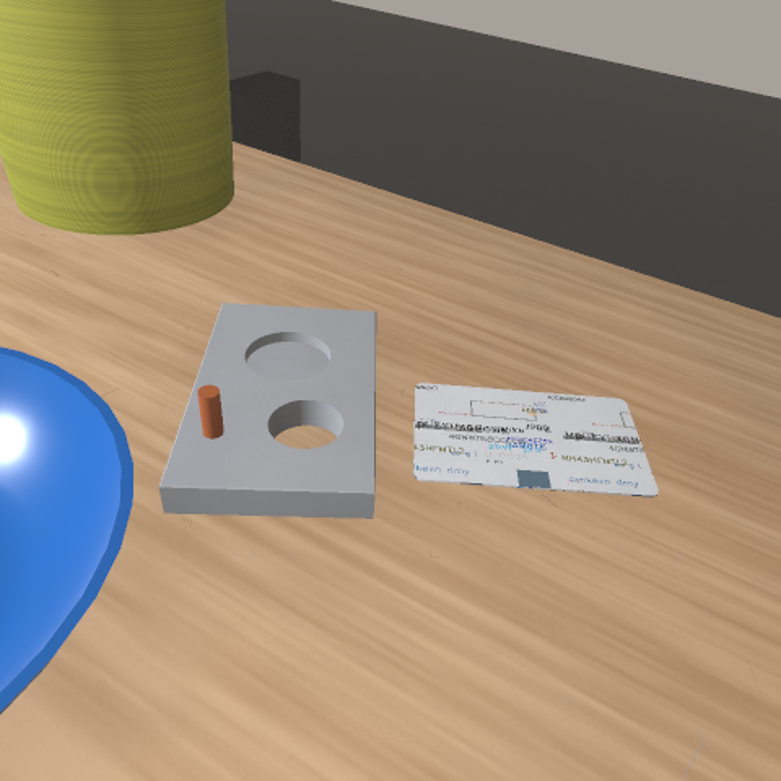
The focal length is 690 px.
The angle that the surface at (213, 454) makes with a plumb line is 90 deg.
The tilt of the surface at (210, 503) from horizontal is 90 deg.
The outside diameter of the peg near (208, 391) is 0.3 inches.
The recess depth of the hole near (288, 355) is 0.2 inches.
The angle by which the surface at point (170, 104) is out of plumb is 1 deg.
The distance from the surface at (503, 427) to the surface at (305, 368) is 3.1 inches.
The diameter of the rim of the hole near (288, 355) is 1.3 inches.
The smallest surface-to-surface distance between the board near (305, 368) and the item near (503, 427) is 0.5 inches.
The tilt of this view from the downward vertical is 52 deg.
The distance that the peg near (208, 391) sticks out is 0.7 inches.
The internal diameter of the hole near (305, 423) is 1.0 inches.
